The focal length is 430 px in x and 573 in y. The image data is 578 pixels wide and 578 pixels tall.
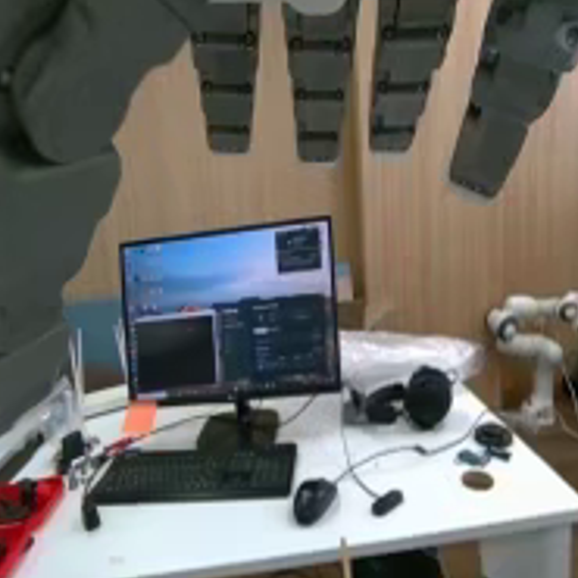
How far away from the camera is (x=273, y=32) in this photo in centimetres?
266.7

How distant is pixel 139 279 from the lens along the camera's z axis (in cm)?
109.0

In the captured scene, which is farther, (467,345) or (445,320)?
(445,320)

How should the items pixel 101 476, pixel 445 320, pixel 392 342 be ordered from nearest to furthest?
pixel 101 476 → pixel 392 342 → pixel 445 320

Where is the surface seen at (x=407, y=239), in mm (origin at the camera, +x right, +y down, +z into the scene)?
(695, -220, 2507)

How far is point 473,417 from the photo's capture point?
40.50 inches

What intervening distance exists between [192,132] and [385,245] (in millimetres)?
1305

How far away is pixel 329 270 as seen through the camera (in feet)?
3.380

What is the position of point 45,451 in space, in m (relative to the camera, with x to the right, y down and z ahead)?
(-0.643, 0.323, 1.117)

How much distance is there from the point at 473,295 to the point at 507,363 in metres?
0.487

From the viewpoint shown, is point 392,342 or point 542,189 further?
point 542,189

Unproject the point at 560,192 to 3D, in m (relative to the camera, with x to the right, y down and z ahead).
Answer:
(1.712, -0.460, 2.677)

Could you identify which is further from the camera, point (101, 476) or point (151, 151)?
point (151, 151)

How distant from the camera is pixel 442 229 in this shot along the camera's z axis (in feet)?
8.284

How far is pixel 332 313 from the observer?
102.8cm

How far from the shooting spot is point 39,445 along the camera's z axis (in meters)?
1.276

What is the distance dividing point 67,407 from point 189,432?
333 millimetres

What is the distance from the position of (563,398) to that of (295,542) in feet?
9.140

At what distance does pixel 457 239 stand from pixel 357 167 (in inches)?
26.60

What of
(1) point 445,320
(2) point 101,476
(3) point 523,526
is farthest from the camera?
(1) point 445,320

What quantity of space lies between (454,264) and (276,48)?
4.839ft

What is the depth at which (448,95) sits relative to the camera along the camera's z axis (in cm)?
245.6

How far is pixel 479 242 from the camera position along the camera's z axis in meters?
2.554
